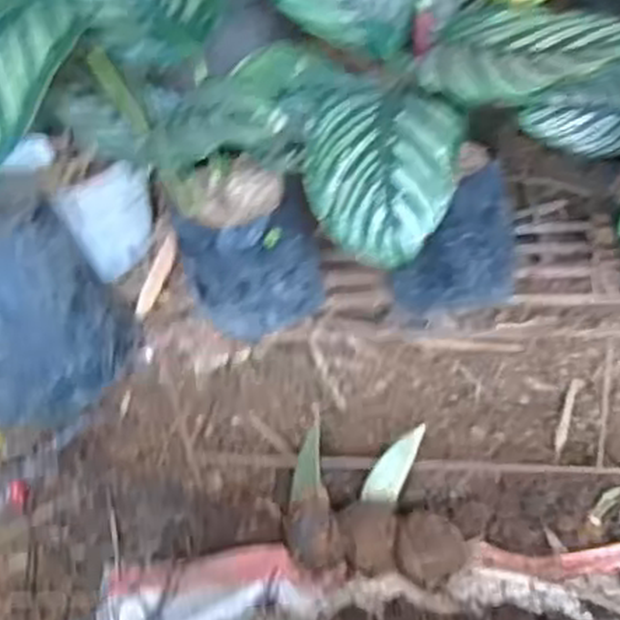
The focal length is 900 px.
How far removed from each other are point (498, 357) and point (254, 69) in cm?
65.7

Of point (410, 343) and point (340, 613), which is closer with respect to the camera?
point (340, 613)

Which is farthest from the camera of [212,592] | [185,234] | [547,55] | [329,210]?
[212,592]

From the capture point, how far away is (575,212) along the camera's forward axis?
1.714 meters

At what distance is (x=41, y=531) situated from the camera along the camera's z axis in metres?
1.225

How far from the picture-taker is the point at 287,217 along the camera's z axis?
921 mm

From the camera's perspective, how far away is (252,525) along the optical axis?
45.44 inches

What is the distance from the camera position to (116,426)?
54.51 inches

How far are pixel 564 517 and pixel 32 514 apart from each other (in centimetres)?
72.0

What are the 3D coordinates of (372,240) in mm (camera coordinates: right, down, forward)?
(53, -60, 771)

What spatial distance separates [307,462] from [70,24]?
25.24 inches

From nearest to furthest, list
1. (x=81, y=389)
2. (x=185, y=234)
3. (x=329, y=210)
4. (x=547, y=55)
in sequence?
(x=547, y=55)
(x=329, y=210)
(x=185, y=234)
(x=81, y=389)

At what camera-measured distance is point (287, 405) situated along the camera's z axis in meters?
1.354

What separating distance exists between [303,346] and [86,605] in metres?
0.508

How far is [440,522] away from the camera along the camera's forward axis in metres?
1.036

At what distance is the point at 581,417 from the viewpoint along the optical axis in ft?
4.112

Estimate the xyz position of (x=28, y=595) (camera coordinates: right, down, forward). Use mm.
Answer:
(-360, 364, 1130)

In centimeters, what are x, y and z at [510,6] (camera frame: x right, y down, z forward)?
(17.1, -26.1, 77.6)

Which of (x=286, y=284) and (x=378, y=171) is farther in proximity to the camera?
(x=286, y=284)

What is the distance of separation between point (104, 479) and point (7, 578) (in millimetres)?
194

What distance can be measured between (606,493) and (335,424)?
0.394m

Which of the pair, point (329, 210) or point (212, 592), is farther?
point (212, 592)

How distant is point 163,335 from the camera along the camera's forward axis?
60.17 inches
